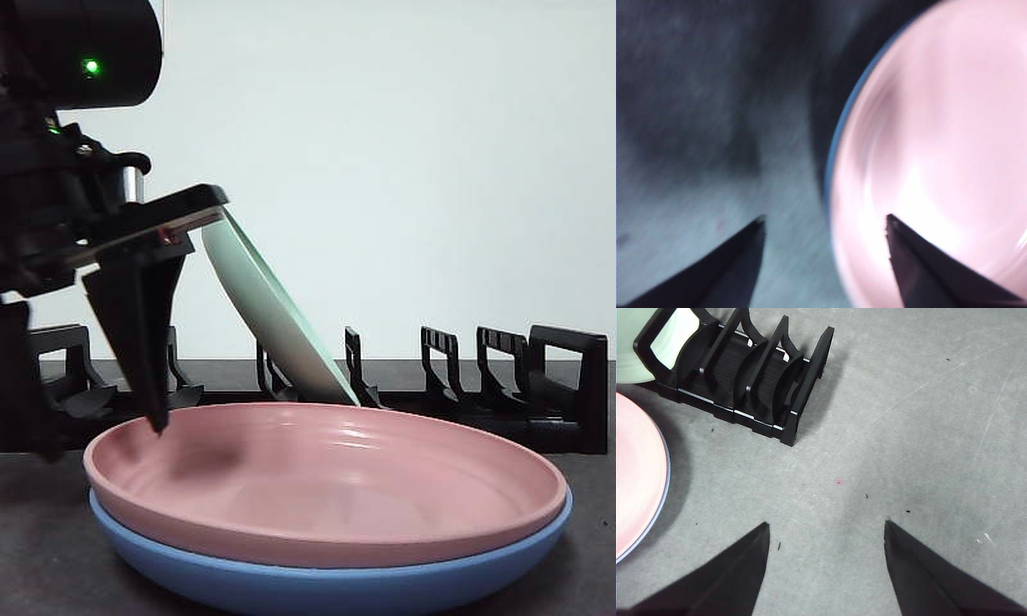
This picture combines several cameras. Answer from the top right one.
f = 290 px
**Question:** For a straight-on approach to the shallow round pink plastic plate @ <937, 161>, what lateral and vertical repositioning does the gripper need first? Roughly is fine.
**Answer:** Right by 6 cm, up by 1 cm.

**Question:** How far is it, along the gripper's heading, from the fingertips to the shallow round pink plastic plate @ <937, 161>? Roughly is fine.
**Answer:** 5 cm.

